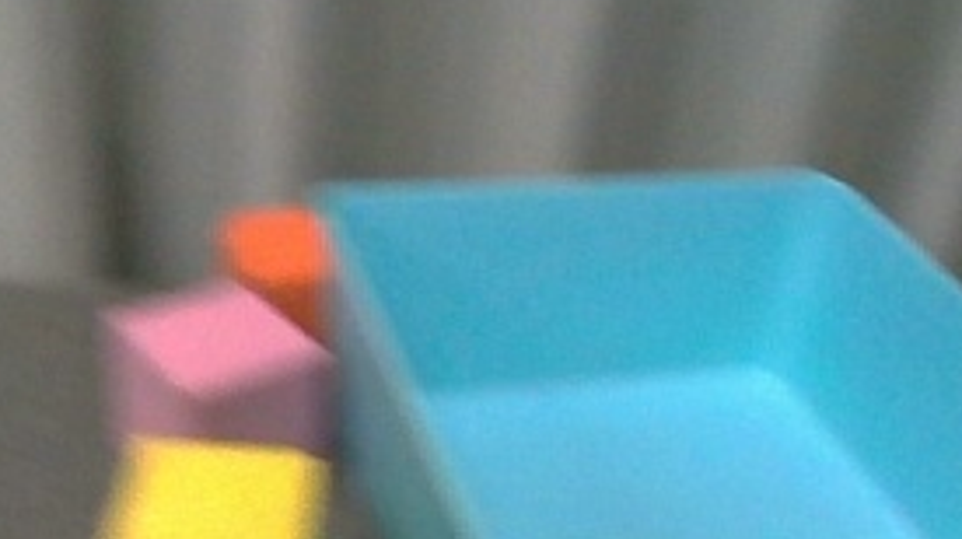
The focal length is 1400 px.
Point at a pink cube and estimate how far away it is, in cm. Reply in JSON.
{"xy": [197, 362], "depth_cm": 50.9}
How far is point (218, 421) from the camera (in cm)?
50.7
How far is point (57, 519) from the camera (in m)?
0.525
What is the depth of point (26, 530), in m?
0.517
